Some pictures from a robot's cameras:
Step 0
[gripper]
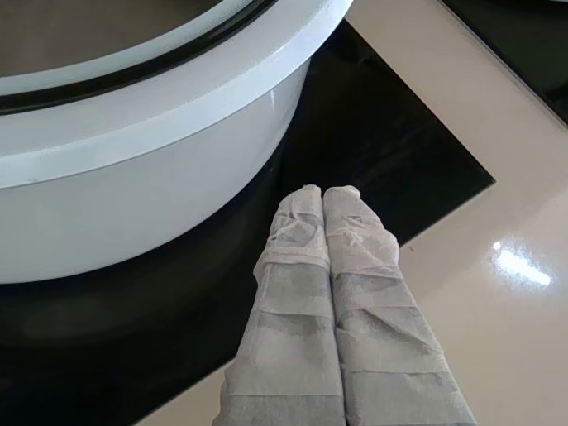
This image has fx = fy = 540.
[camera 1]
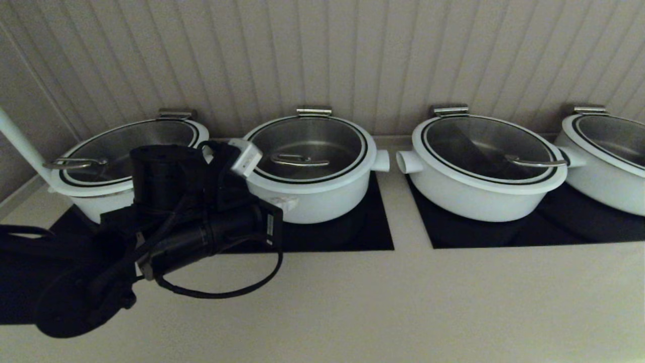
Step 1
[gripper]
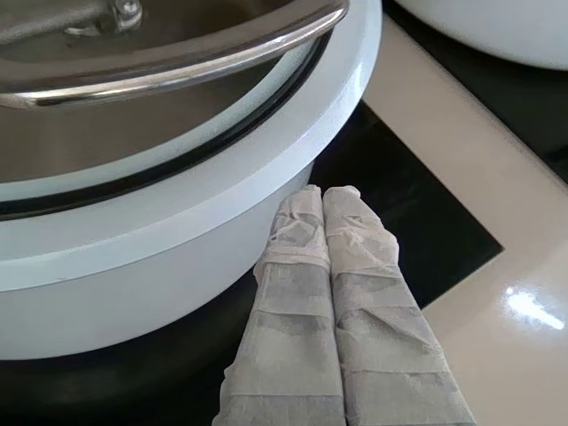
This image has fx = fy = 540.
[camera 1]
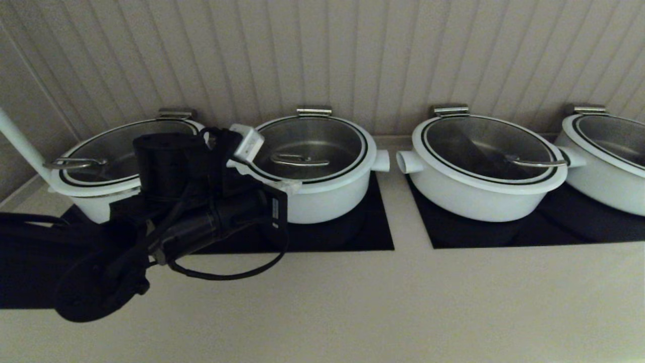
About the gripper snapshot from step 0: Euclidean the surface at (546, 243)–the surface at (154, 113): 26 centimeters
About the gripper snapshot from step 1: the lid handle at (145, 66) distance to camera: 13 centimeters
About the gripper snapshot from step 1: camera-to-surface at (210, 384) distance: 28 centimeters
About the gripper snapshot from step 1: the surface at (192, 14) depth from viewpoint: 39 centimeters
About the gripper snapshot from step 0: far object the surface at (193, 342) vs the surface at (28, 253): the surface at (193, 342)
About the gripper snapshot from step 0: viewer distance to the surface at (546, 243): 33 centimeters
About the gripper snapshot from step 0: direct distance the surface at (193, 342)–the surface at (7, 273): 9 centimeters
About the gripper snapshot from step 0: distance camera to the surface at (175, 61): 18 centimeters
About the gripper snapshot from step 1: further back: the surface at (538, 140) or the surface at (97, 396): the surface at (538, 140)
